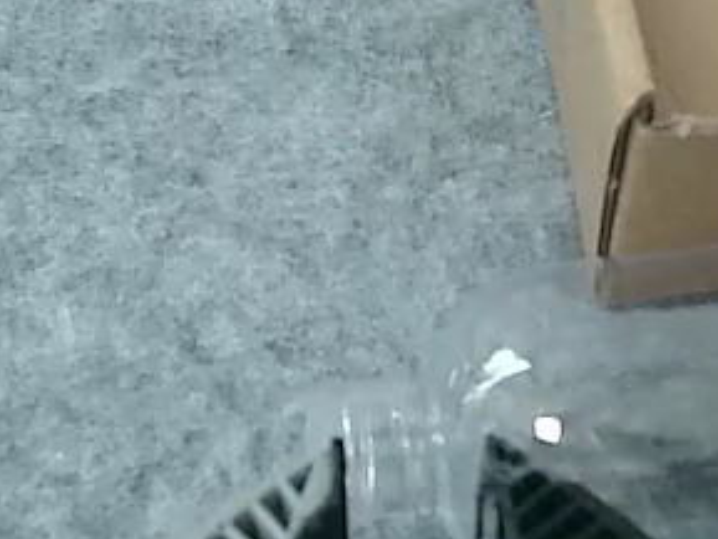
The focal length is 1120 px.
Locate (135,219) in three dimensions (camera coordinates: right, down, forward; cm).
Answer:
(-3.9, -0.9, 20.4)

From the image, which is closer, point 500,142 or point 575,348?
point 575,348

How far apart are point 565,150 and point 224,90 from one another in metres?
0.07

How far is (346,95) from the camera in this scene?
0.21 metres

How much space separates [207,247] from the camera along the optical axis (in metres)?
0.20

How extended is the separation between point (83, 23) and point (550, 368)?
0.426 ft

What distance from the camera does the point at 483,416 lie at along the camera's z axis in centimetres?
13.9

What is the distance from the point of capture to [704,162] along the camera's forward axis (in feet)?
0.45

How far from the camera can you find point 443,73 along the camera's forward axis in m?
0.21

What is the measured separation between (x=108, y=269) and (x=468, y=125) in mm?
68

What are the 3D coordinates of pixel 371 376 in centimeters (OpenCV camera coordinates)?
(0.2, 1.8, 18.5)

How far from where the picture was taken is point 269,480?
0.12m

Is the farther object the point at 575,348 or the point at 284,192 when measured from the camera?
the point at 284,192

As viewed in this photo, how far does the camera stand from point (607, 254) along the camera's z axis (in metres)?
0.16

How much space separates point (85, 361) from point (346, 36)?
0.254 ft

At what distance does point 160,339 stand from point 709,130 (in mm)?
102

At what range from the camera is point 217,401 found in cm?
18.7

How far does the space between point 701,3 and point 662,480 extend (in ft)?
0.36

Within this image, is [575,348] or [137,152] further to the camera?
[137,152]

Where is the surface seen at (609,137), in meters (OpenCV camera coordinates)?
(0.031, -0.016, 0.138)

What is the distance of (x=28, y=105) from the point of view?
0.22 metres
